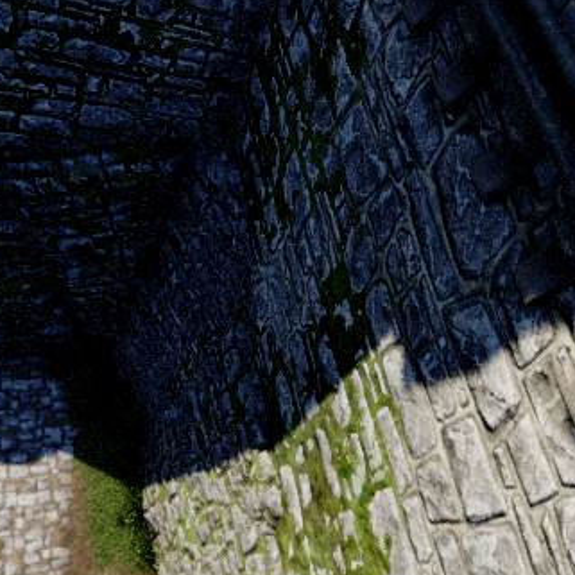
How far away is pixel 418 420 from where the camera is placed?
5.73m

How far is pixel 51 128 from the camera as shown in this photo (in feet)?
35.8

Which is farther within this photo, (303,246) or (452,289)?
(303,246)

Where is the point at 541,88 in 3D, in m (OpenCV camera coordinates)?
(1.75, -1.34, 3.93)

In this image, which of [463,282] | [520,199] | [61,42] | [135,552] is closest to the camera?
[520,199]

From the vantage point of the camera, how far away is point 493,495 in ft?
15.3

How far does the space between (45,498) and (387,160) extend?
11.1m

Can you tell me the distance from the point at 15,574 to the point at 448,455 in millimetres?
10840

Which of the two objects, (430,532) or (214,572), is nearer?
(430,532)

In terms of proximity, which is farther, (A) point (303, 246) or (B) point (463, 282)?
(A) point (303, 246)

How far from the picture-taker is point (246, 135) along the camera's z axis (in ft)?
34.8

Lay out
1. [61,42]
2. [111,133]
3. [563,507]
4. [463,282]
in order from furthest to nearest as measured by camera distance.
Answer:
[111,133] > [61,42] > [463,282] > [563,507]

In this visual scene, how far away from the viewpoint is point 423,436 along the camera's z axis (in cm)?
564

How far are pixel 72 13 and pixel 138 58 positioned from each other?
1.09m

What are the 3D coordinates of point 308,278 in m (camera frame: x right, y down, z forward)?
(0.34, -0.09, 8.22)

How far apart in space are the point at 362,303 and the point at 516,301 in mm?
2495

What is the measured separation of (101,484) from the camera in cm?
1358

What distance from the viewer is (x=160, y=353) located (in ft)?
43.8

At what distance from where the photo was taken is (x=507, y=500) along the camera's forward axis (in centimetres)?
451

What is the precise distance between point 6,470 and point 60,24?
919cm

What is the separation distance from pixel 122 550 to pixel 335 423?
8148mm

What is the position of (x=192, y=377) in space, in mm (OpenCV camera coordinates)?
(-1928, 1936, 12194)

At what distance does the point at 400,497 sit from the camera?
19.7ft
